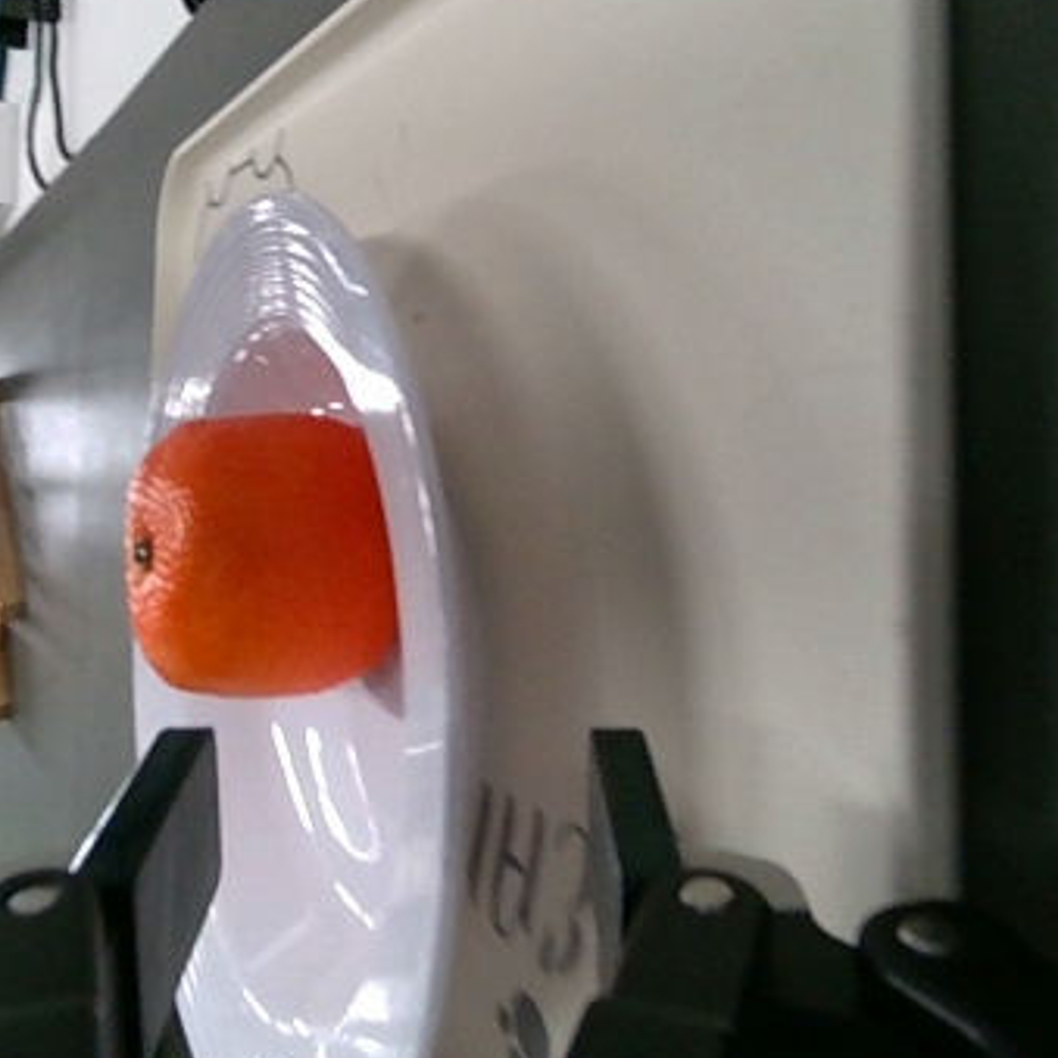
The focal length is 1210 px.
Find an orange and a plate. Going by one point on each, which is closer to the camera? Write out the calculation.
Orange: at (260, 566), depth ≈ 24.9 cm
Plate: at (323, 956), depth ≈ 27.9 cm
Comparison: 24.9 < 27.9
Answer: orange
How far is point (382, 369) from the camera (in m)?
0.22
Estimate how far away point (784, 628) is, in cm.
17.5
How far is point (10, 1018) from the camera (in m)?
0.09
